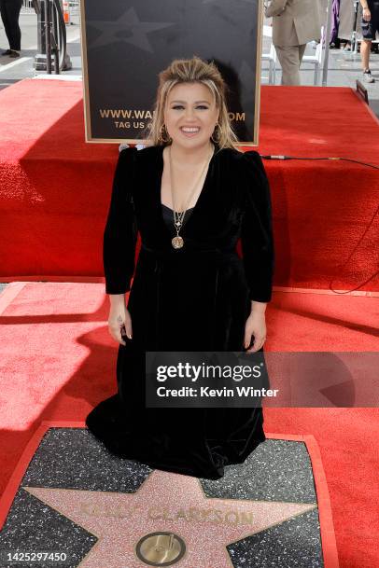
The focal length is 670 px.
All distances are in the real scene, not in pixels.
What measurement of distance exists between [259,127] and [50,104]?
170 centimetres

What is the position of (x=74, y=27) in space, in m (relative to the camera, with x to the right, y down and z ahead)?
(-2.97, -6.61, 17.30)

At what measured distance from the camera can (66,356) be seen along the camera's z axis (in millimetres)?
2904

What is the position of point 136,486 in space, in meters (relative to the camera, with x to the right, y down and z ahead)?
(-0.17, 0.64, 2.13)

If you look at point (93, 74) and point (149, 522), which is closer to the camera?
point (149, 522)

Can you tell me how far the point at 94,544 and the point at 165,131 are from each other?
1.26 meters

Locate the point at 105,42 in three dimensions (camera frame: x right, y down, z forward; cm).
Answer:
(-39, -112, 311)

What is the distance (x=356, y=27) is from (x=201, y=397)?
11.1 meters

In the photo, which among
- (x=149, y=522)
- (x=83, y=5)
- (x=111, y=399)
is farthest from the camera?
(x=83, y=5)

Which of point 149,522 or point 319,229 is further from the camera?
point 319,229

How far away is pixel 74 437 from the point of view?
7.77ft

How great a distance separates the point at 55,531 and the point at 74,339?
3.94 ft

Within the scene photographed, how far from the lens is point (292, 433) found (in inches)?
95.6

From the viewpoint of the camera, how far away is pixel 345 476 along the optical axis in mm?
2199

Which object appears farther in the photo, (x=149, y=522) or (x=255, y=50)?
(x=255, y=50)

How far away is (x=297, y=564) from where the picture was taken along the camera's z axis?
6.07 feet

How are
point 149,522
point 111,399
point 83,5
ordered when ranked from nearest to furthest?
point 149,522
point 111,399
point 83,5

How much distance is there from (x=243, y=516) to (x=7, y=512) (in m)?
0.70

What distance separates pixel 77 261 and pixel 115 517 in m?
1.74

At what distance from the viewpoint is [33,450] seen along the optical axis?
228cm

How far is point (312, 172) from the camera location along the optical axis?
3137mm

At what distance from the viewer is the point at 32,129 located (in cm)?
384

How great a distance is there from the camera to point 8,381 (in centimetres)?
271
